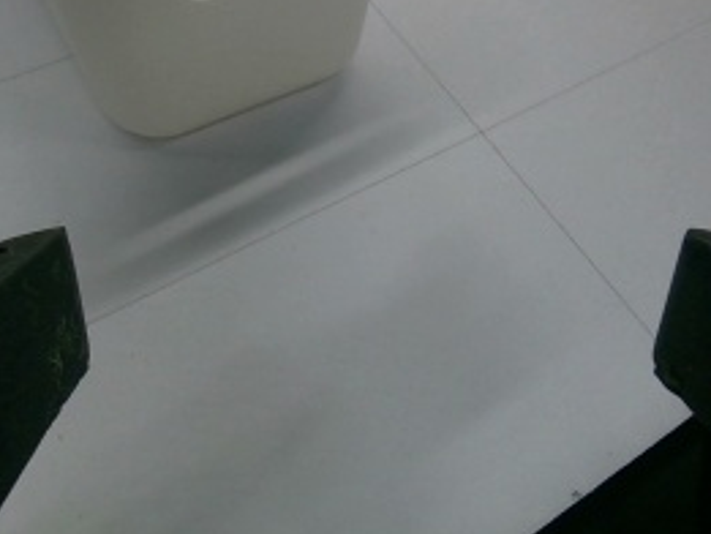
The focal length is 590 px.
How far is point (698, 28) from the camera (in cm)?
23.1
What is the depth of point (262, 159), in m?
0.189
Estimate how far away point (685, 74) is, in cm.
22.0
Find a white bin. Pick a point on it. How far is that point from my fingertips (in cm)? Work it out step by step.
Where the fingertips would meet: pixel (358, 274), depth ~ 10.8 cm
White bin: pixel (205, 42), depth ~ 15.6 cm
Ahead = object depth - fingertip depth = 15.6 - 10.8 = 4.8 cm
Right of the fingertips ~ -3.8 cm
Down from the fingertips ~ -6.4 cm
Total distance = sqrt(ahead**2 + right**2 + down**2) = sqrt(4.8**2 + (-3.8)**2 + (-6.4)**2) = 8.9 cm
